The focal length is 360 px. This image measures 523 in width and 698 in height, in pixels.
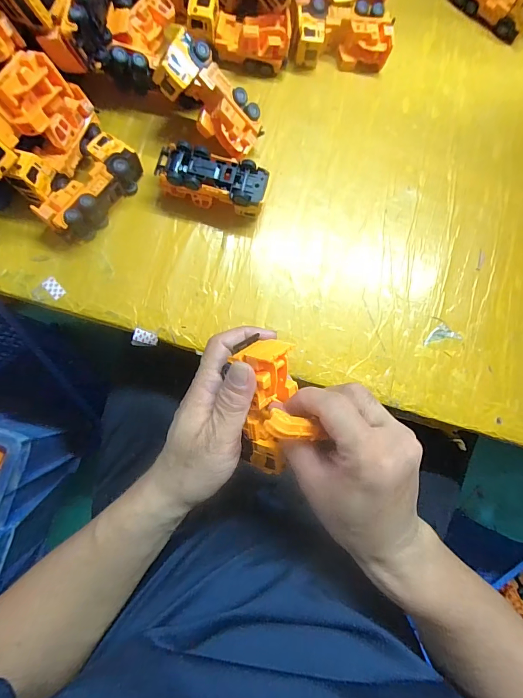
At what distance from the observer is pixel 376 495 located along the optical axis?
0.688 ft

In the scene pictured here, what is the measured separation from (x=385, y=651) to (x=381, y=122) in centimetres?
49.7

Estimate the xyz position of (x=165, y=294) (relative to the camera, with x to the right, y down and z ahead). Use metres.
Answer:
(-0.095, -0.054, 0.351)

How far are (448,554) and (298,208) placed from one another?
1.110ft

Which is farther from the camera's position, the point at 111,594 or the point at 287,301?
the point at 287,301

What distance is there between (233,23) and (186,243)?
0.24 metres

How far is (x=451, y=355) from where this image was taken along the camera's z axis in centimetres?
37.9

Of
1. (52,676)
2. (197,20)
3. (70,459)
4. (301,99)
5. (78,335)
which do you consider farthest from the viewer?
(78,335)

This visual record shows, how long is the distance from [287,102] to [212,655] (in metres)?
0.51

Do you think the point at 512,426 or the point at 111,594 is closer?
the point at 111,594

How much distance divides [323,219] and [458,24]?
0.31m

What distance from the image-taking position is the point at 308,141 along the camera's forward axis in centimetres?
39.0

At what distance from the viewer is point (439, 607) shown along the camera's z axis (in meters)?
0.24

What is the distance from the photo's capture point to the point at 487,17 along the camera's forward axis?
1.387 ft

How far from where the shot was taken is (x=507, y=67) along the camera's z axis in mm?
432

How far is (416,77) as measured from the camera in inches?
16.21

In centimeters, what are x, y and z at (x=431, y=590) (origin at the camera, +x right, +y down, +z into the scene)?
(11.6, 16.4, 24.2)

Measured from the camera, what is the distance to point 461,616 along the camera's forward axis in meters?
0.25

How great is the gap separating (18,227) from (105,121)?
0.14 meters

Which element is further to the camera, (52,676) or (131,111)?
(131,111)

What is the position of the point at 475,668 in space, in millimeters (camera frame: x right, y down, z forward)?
(151, 227, 252)

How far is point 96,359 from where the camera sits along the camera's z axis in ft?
2.73

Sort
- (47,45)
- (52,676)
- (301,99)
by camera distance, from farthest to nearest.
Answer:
(301,99), (47,45), (52,676)
